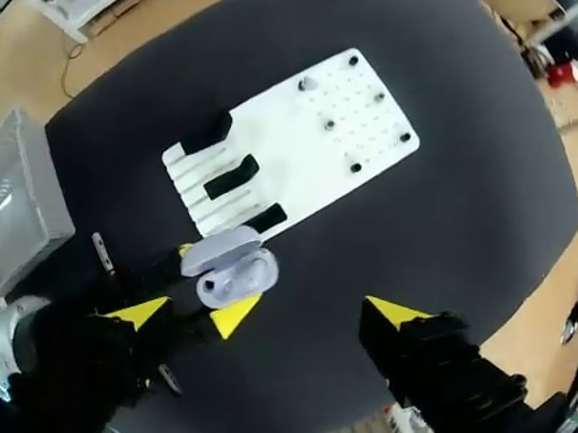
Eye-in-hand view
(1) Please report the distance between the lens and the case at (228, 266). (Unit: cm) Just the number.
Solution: 15.4
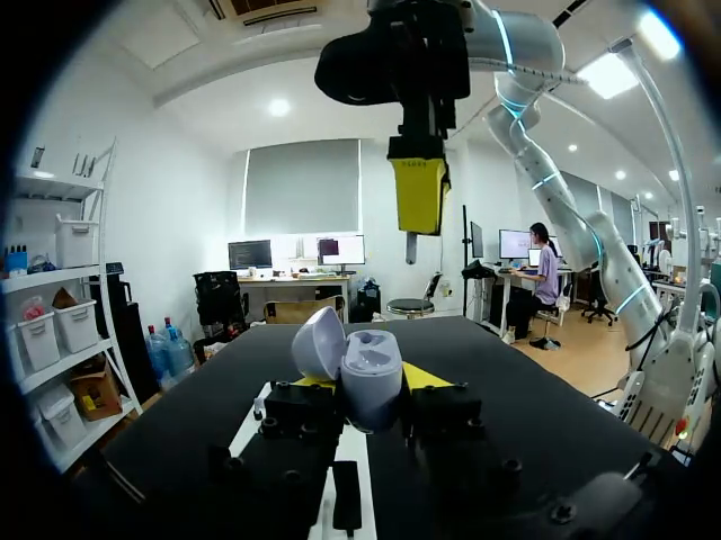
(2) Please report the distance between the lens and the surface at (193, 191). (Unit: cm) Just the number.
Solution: 200.8
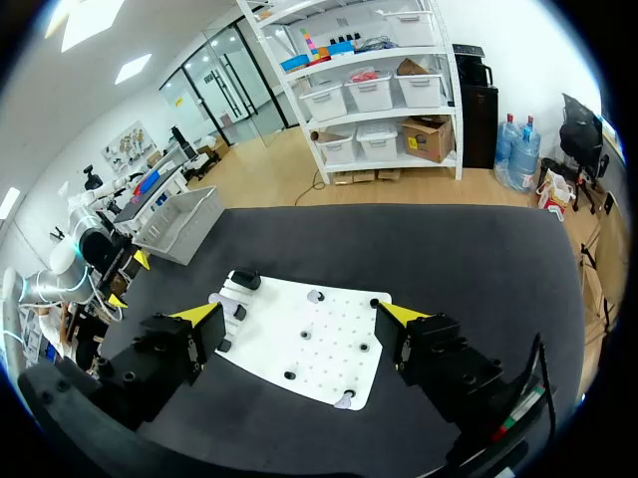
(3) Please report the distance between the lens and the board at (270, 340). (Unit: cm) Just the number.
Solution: 27.2
